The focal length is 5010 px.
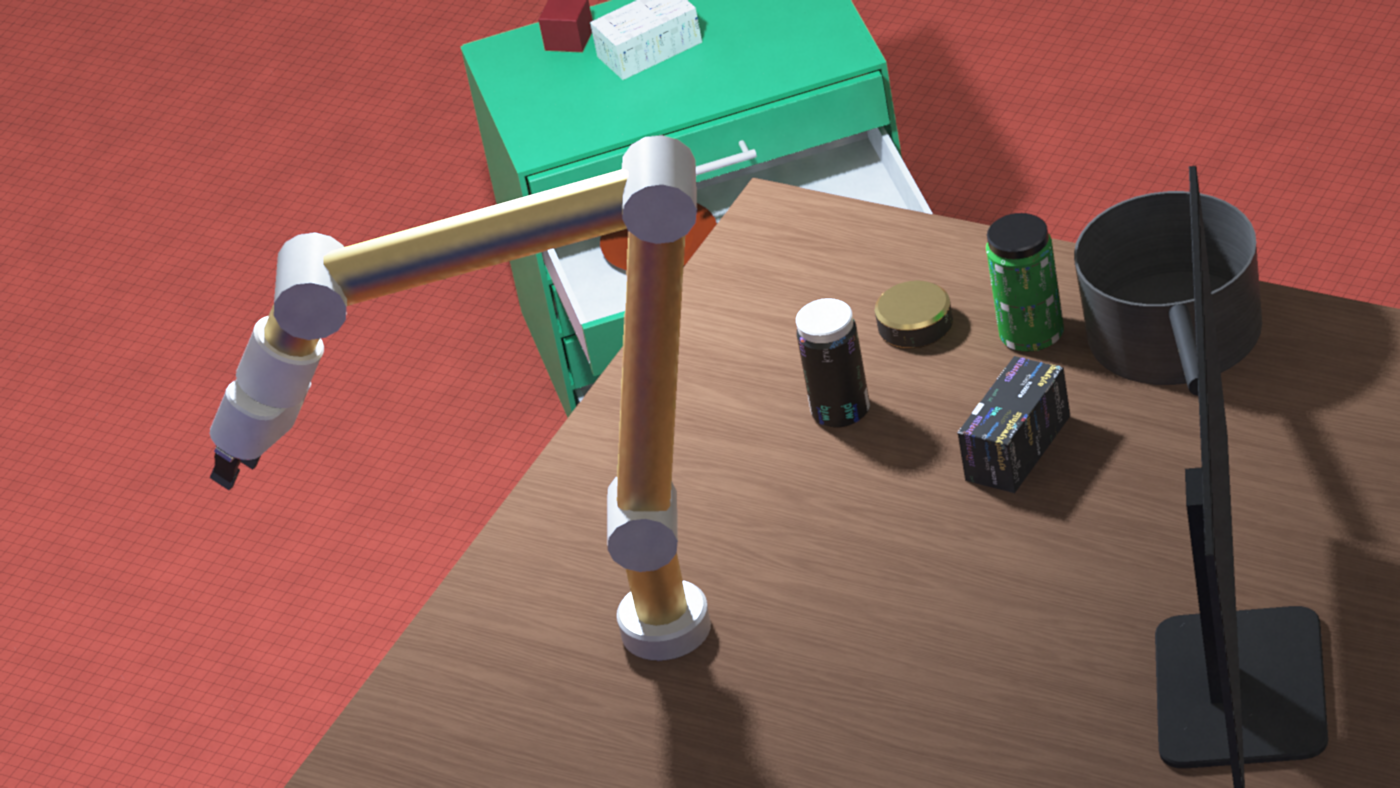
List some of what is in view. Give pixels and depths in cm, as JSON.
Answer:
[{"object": "monitor", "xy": [1248, 640], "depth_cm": 514.1}, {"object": "jar", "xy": [1024, 282], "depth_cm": 549.1}]

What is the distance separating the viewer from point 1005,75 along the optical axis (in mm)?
7400

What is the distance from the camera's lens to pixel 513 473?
687.9 centimetres

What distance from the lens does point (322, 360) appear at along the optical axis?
7.135 meters

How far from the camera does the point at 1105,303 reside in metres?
5.442

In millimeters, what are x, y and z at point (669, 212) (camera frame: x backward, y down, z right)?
(-4895, -177, -30)

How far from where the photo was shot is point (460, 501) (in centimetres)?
685.1

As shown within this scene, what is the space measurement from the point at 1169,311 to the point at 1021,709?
1.733 feet

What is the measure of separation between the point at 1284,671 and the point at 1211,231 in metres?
0.660

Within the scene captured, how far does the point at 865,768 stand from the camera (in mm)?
5099

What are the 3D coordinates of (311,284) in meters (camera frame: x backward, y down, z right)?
(-4.950, -0.108, -0.384)

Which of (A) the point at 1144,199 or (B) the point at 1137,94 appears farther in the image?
(B) the point at 1137,94

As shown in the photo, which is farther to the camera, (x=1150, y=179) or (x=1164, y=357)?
(x=1150, y=179)

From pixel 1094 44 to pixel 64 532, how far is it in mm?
1700

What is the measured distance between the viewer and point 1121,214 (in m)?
5.561

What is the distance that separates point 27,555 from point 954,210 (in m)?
1.405

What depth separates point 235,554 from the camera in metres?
6.839

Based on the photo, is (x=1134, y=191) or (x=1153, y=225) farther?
(x=1134, y=191)
